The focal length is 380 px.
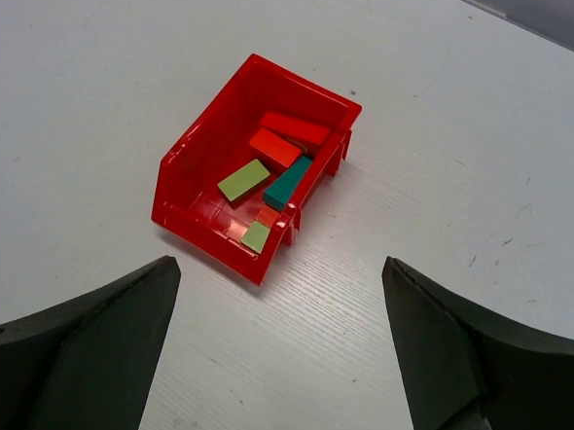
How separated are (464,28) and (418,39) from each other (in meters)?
0.07

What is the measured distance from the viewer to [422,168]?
16.02 inches

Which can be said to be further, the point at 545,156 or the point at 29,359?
the point at 545,156

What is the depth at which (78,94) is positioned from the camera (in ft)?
1.46

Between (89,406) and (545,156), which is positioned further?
(545,156)

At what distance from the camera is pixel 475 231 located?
38.0 centimetres

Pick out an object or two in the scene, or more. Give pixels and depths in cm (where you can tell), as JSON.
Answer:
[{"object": "flat lime-green block", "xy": [243, 181], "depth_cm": 38.5}, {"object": "red bar", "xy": [294, 128], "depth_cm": 38.4}, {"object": "red plastic bin", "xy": [201, 131], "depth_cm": 34.0}, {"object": "small painted wood blocks", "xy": [288, 184]}, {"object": "orange-red block", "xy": [273, 149], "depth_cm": 38.4}, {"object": "white bench", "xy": [472, 181], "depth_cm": 40.2}]

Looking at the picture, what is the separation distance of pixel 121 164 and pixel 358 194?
25.3cm

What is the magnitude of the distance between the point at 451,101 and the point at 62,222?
1.457 ft

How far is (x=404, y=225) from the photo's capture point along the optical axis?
38.2cm

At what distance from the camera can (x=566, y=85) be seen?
45.3cm

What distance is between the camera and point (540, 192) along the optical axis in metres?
0.40

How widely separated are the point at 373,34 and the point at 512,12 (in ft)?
0.69

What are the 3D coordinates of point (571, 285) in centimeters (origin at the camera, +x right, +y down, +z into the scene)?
(27.8, 6.9, 35.9)

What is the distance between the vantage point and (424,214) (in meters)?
0.39

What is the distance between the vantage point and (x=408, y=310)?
4.71 inches

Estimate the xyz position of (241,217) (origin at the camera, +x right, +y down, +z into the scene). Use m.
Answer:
(-0.045, 0.003, 0.381)

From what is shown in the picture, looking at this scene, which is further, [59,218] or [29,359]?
[59,218]
